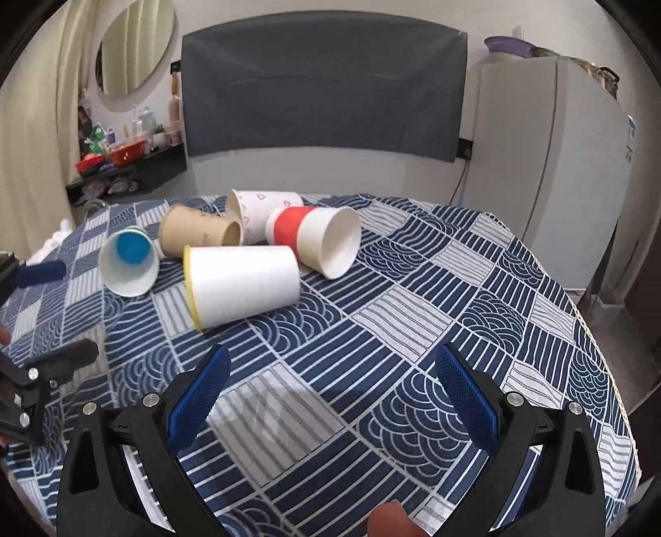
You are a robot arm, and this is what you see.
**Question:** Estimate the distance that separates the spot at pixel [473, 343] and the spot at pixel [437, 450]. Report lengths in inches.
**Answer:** around 4.3 in

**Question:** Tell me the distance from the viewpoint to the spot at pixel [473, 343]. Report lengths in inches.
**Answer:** around 8.0 in

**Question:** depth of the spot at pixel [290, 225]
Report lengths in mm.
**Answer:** around 259 mm

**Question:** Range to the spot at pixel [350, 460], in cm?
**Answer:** around 12.8 cm

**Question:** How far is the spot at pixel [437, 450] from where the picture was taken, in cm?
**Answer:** around 12.9 cm

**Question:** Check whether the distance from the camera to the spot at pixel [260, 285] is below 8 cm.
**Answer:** no

